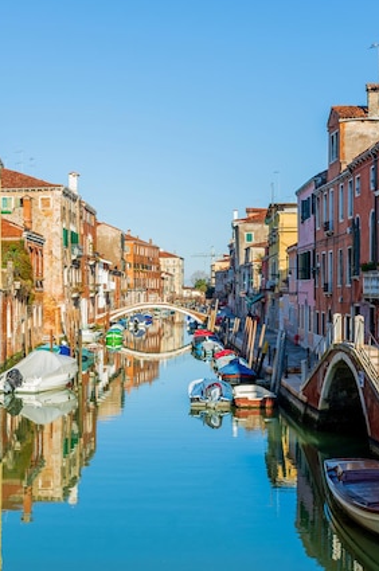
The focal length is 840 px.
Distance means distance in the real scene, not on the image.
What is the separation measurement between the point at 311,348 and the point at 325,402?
37.1 ft

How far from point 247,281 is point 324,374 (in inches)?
1550

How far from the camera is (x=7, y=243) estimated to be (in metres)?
36.5

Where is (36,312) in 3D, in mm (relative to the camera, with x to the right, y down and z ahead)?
(-7647, 1348, 41877)

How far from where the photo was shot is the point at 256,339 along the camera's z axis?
1469 inches

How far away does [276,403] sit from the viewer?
26.6 m

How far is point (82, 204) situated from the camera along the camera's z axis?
54.0 meters

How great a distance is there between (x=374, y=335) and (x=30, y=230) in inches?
876

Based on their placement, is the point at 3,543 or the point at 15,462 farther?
the point at 15,462

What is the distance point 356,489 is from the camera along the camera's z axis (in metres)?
12.8

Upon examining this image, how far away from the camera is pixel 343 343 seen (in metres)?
18.8

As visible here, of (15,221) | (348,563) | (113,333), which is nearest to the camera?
(348,563)

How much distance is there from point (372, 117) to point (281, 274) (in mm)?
16810

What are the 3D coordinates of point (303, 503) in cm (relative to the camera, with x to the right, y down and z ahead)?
(208, 399, 1534)

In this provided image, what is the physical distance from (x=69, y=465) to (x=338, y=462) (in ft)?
21.3

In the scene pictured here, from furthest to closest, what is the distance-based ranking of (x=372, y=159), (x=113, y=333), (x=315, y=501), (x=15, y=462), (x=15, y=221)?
(x=113, y=333)
(x=15, y=221)
(x=372, y=159)
(x=15, y=462)
(x=315, y=501)

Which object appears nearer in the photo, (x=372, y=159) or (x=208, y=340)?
(x=372, y=159)

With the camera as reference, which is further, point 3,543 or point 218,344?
point 218,344

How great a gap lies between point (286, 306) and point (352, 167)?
17123 millimetres

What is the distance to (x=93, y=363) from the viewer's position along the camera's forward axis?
134 ft

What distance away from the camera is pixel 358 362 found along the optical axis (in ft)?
57.6

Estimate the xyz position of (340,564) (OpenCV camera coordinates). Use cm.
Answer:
(213, 393, 1177)

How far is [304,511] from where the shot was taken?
14.8m
